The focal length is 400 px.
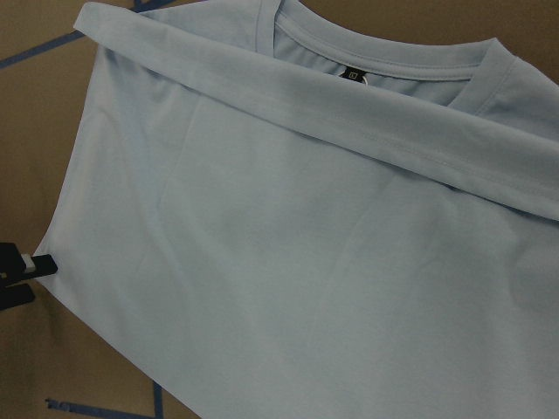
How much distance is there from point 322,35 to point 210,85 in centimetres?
10.5

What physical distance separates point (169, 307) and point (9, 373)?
256mm

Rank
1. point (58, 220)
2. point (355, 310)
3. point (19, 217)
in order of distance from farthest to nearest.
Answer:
point (19, 217), point (58, 220), point (355, 310)

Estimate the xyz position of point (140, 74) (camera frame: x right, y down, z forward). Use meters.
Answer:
(-0.134, -0.127, 0.385)

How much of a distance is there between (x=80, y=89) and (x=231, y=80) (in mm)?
185

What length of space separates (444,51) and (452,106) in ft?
0.126

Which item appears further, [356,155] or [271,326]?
[271,326]

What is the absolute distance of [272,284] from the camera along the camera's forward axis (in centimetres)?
32.4

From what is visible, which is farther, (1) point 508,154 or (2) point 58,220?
(2) point 58,220

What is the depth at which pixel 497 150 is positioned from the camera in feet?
0.847

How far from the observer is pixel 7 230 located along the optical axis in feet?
1.535

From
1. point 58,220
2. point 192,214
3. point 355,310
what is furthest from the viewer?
point 58,220

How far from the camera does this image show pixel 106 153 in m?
0.400

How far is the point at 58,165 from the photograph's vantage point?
1.424 feet

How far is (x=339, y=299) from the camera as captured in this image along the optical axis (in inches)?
11.84

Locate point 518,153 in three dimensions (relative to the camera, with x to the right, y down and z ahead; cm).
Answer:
(14.9, -3.5, 25.3)

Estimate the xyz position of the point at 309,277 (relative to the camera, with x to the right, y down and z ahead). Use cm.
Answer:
(2.2, 5.3, 31.1)

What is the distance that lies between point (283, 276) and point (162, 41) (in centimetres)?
24.1

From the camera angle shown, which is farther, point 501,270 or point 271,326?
point 271,326

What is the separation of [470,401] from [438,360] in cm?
3.1

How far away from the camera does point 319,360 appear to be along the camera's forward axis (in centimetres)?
30.7

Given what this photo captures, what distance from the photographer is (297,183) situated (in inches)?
12.43

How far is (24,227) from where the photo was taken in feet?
1.494
